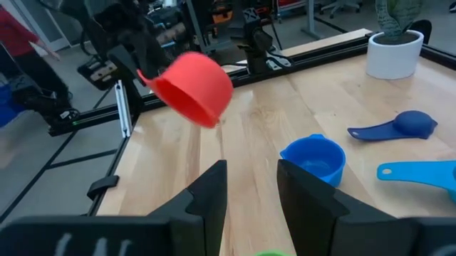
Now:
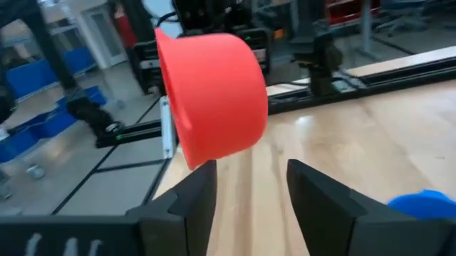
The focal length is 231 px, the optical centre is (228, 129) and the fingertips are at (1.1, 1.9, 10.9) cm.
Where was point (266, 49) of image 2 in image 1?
[209, 33]
